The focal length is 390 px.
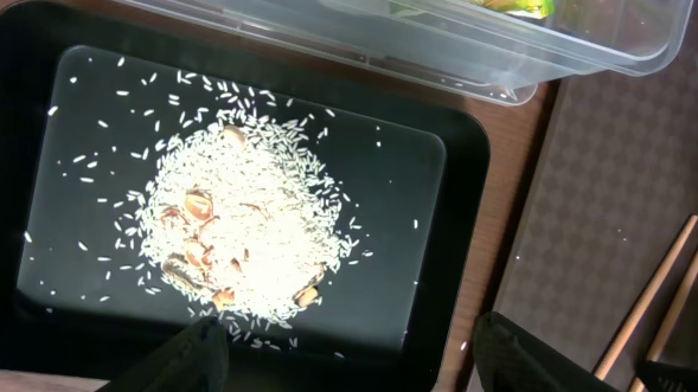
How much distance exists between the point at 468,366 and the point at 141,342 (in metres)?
0.23

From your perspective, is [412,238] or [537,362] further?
[412,238]

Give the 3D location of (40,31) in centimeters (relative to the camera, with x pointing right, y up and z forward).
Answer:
(-16.3, 8.7, 20.1)

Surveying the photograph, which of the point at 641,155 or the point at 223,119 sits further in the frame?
the point at 641,155

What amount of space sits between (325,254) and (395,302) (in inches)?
2.44

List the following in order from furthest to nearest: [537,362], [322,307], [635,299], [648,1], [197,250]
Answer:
[635,299] > [322,307] > [197,250] > [648,1] > [537,362]

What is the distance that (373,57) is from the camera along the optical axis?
9.83 inches

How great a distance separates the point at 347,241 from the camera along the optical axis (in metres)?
0.26

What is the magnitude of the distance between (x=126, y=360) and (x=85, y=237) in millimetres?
78

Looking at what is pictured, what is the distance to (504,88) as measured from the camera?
0.887 feet

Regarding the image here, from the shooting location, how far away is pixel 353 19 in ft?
0.66

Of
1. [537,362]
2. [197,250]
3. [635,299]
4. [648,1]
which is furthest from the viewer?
[635,299]

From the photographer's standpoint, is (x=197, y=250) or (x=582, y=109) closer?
(x=197, y=250)

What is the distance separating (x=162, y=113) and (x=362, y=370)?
215 mm

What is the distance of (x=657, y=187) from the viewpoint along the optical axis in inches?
12.04

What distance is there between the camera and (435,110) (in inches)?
9.52

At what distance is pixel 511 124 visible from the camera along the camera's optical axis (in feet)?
0.92

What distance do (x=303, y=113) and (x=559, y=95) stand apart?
18.8 cm

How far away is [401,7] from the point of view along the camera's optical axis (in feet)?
0.55

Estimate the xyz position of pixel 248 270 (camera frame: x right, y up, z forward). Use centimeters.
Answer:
(-6.5, -4.8, 24.9)

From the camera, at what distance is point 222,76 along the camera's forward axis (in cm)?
23.8

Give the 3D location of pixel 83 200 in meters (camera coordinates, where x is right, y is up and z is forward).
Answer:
(-0.161, -0.003, 0.230)

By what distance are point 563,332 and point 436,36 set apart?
0.25 meters
